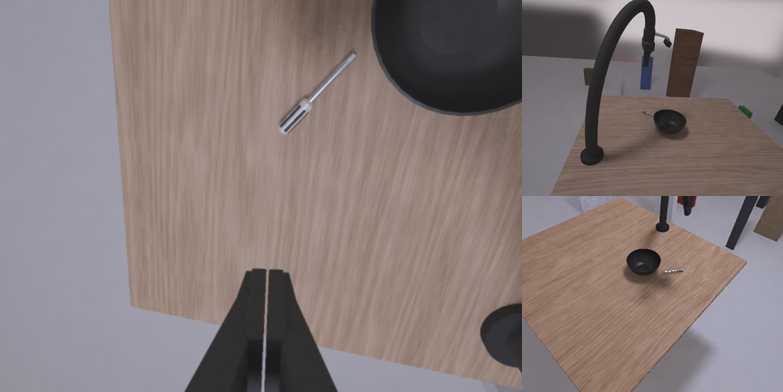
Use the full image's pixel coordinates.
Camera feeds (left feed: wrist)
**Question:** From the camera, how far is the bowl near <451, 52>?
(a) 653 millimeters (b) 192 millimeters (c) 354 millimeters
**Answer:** c

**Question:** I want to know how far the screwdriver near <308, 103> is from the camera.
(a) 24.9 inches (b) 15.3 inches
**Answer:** b

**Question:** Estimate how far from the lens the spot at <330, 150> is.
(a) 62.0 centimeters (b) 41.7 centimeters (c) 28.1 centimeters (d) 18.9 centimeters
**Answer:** b

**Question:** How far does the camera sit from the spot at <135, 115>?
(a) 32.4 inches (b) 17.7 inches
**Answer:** b

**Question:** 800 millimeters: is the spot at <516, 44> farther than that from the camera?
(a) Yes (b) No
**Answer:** b

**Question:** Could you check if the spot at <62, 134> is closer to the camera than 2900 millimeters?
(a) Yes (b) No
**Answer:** a

